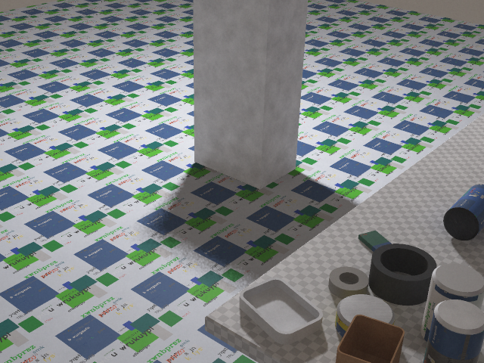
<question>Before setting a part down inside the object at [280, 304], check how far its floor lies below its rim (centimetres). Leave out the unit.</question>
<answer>1.5</answer>
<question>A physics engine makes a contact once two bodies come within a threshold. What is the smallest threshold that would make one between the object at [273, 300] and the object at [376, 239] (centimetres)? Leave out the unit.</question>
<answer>19.9</answer>
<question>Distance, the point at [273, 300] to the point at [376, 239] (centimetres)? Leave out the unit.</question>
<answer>25.9</answer>
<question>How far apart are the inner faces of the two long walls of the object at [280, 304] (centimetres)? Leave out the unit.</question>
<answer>7.5</answer>
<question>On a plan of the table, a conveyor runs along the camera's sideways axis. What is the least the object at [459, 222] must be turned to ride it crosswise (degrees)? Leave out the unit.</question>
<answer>37</answer>
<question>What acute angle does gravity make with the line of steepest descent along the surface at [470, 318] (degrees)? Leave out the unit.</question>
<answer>90</answer>
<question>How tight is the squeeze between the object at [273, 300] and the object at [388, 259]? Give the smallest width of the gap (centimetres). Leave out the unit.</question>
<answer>11.7</answer>
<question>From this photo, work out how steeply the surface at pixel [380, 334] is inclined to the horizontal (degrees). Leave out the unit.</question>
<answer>90</answer>
